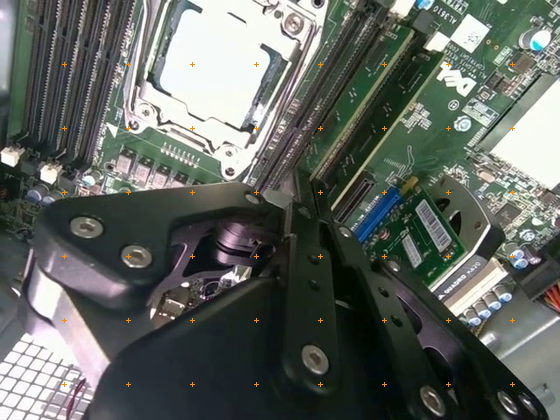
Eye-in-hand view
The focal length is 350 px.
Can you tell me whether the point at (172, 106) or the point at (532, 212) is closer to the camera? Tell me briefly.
Closer: the point at (172, 106)
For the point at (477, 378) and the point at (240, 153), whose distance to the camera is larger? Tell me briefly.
The point at (240, 153) is farther.
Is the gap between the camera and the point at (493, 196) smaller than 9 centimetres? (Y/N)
N
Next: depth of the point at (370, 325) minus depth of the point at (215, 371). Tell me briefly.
By about 2.5 centimetres.
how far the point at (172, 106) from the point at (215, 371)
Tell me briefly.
Around 14.1 centimetres, point to point.
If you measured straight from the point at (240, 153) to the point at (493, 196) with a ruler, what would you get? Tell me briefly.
Roughly 14.5 centimetres.
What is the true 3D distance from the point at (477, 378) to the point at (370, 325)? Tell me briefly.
The distance is about 2.9 centimetres.
